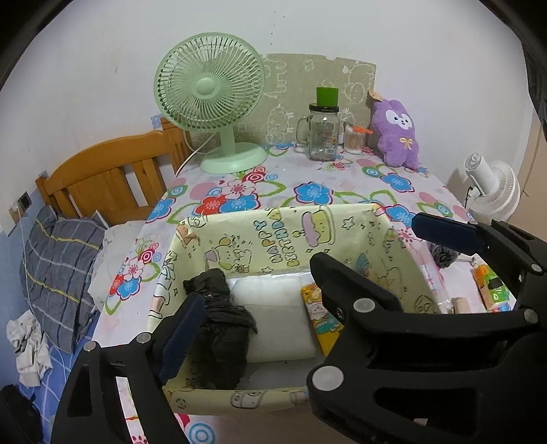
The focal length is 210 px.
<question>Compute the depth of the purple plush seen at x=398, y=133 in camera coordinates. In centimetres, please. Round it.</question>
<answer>Estimated at 44 cm.</answer>
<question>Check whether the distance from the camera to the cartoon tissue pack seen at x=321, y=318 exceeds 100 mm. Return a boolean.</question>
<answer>True</answer>
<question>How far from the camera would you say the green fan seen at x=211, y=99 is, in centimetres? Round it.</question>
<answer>It's roughly 31 cm from the lens.</answer>
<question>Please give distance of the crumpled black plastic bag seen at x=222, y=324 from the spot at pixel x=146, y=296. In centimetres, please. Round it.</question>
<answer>The distance is about 16 cm.</answer>
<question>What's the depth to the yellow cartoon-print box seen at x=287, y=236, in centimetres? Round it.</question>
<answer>20 cm or so.</answer>
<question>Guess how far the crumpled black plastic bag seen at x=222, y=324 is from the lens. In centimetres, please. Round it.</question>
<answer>14 cm from the camera.</answer>
